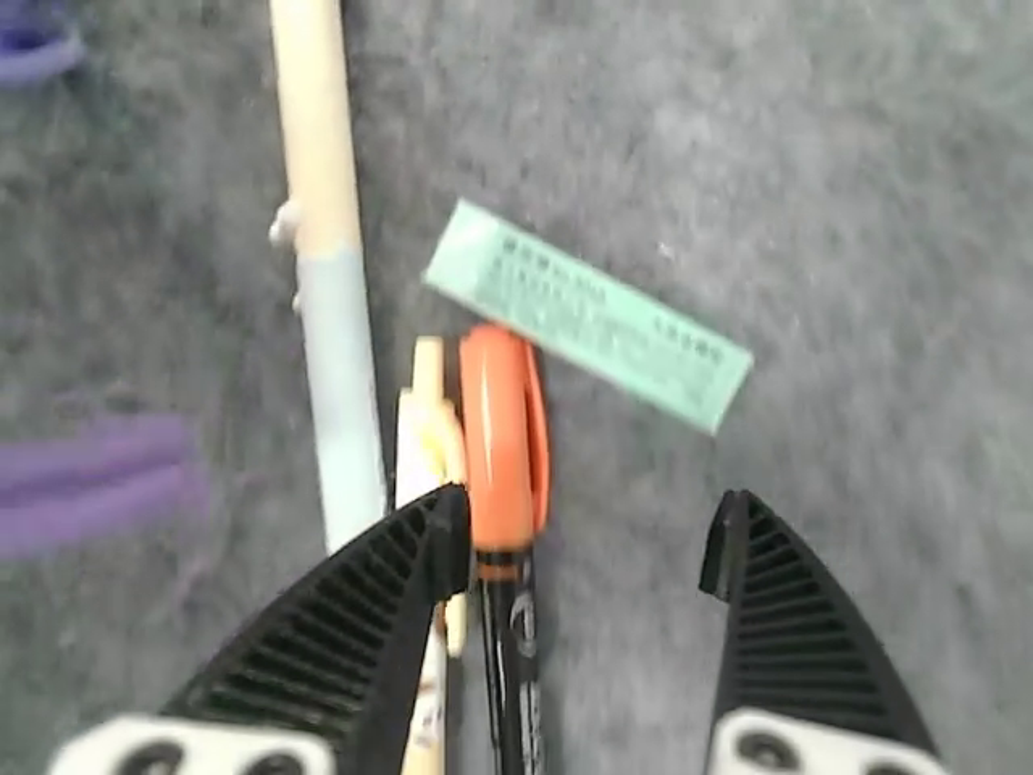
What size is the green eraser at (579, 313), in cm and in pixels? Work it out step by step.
Physical size: about 6.0 cm
Endpoints: (440, 241), (733, 394)
Apparent size = sqrt((733 - 440)^2 + (394 - 241)^2) = 331 px
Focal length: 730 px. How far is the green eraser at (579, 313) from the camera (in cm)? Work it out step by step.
Distance from the camera = focal length * physical size / apparent size = 730 * 6.0 / 331 = 13.2 cm
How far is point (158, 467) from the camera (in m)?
0.145
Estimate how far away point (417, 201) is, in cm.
14.4
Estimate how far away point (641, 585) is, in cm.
15.0
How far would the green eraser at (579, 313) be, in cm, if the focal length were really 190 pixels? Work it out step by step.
Distance from the camera = focal length * physical size / apparent size = 190 * 6.0 / 331 = 3.4 cm
